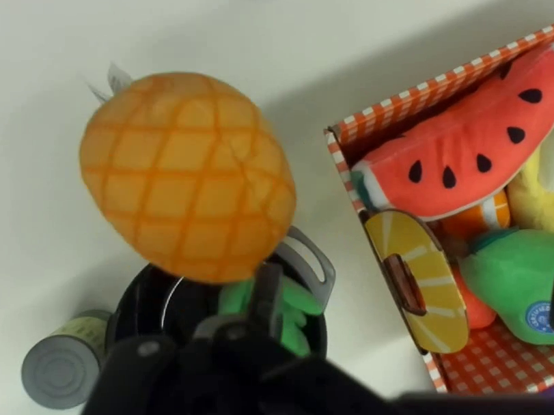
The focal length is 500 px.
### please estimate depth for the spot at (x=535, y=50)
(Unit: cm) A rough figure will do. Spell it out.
twenty-six centimetres

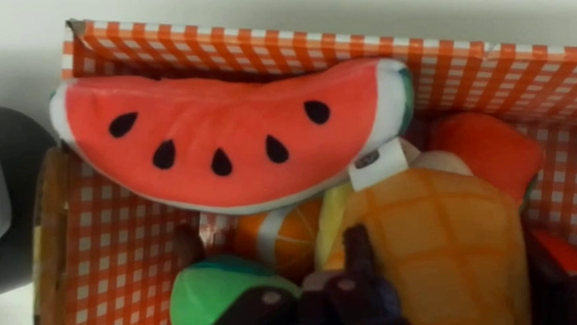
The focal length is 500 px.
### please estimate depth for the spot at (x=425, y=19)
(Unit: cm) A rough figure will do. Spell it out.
twenty-six centimetres

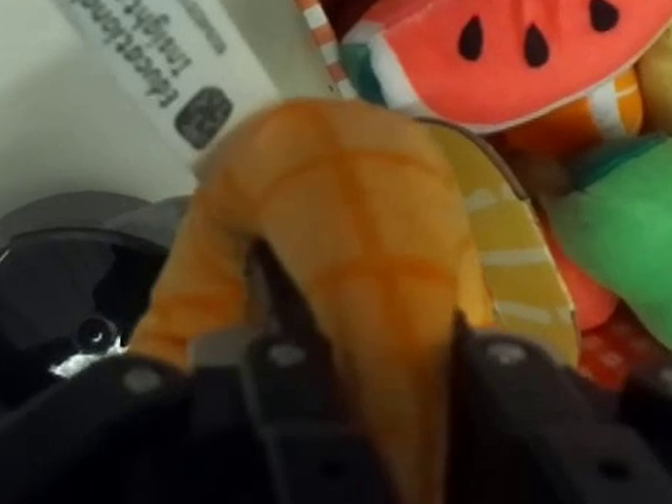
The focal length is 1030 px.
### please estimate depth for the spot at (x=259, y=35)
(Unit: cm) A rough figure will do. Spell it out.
thirty-six centimetres

